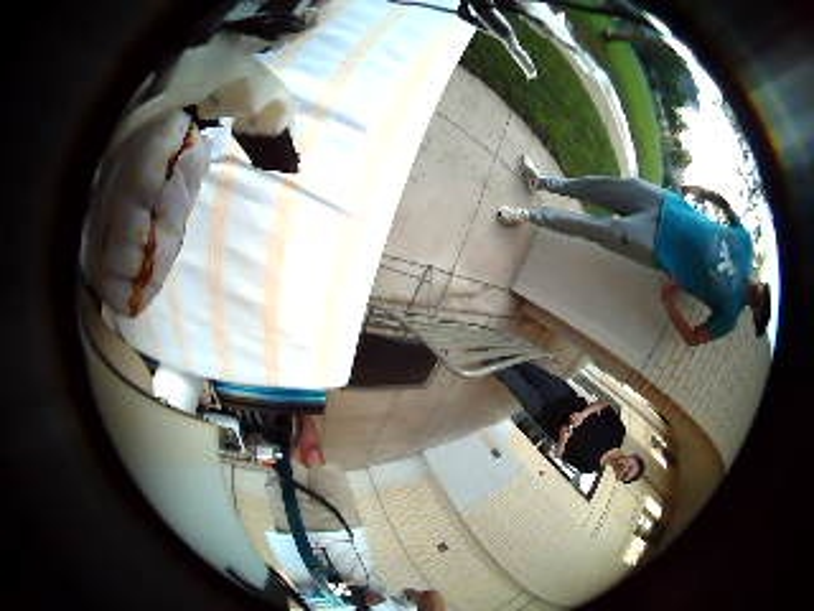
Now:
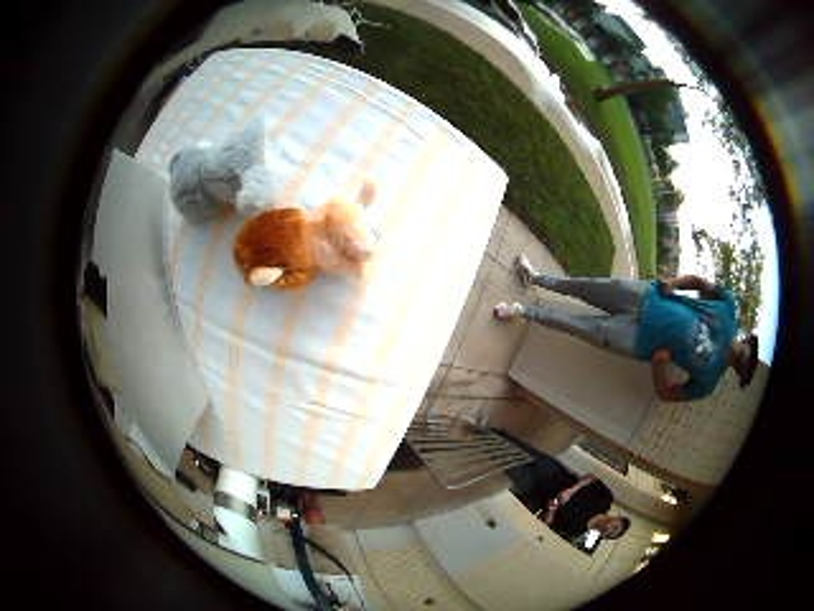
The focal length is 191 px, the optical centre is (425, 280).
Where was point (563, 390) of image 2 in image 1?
[572, 305]
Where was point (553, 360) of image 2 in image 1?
[560, 272]
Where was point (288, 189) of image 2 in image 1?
out of view
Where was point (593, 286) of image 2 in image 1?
[608, 184]
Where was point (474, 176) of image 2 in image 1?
out of view
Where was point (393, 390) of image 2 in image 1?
[354, 139]
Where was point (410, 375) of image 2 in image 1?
[385, 119]
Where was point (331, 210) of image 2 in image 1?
out of view
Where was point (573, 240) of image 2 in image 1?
[579, 155]
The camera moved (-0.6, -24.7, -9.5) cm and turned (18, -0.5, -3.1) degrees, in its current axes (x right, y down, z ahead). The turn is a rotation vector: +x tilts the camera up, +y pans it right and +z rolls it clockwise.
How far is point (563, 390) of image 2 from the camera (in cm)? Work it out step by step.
Same point in image 1: (572, 305)
Lens distortion: too large to triangulate
Depth ≈ 107.2 cm
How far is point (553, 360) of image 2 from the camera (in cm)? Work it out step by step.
Same point in image 1: (560, 272)
Lens distortion: too large to triangulate
Depth ≈ 124.5 cm
